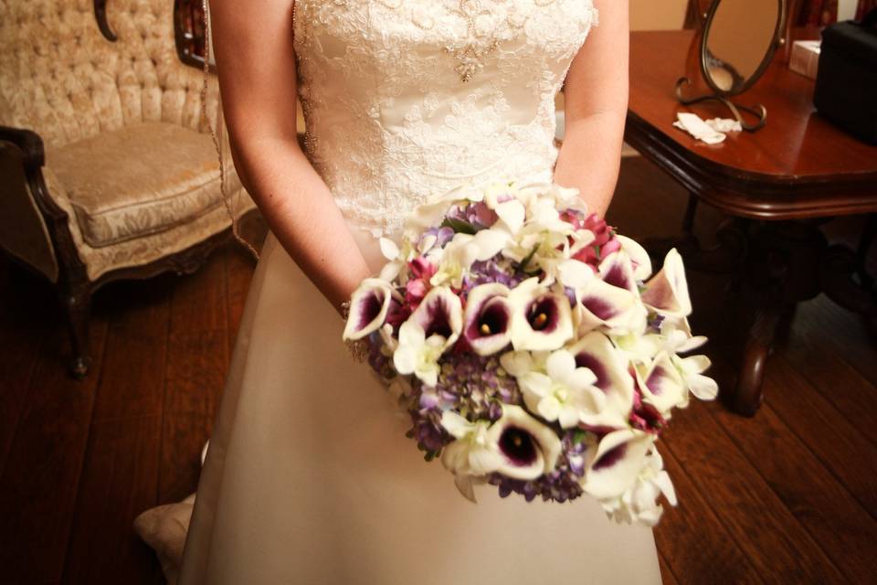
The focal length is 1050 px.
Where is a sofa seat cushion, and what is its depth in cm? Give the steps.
Pixel: (138, 181)
Edges: (65, 188), (218, 170)
Apparent size = sqrt((218 - 65)^2 + (188 - 170)^2) = 154 px
Actual size ≈ 43.9 cm
Distance = focal length * actual size / apparent size = 1050 * 43.9 / 154 = 299.3 cm
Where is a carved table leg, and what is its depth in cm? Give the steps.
Pixel: (773, 298)
Edges: (740, 413), (795, 223)
Apparent size = sqrt((795 - 740)^2 + (413 - 223)^2) = 198 px
Actual size ≈ 51.4 cm
Distance = focal length * actual size / apparent size = 1050 * 51.4 / 198 = 272.6 cm
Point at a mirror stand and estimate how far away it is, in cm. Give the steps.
Pixel: (727, 102)
Edges: (676, 87), (766, 121)
Apparent size = sqrt((766 - 676)^2 + (121 - 87)^2) = 96 px
Actual size ≈ 23.6 cm
Distance = focal length * actual size / apparent size = 1050 * 23.6 / 96 = 258.1 cm
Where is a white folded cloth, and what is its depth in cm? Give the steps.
Pixel: (706, 127)
Edges: (673, 122), (742, 130)
Apparent size = sqrt((742 - 673)^2 + (130 - 122)^2) = 69 px
Actual size ≈ 16.6 cm
Distance = focal length * actual size / apparent size = 1050 * 16.6 / 69 = 252.6 cm
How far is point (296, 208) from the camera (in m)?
1.74
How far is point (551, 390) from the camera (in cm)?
145.2
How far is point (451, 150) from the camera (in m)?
1.79
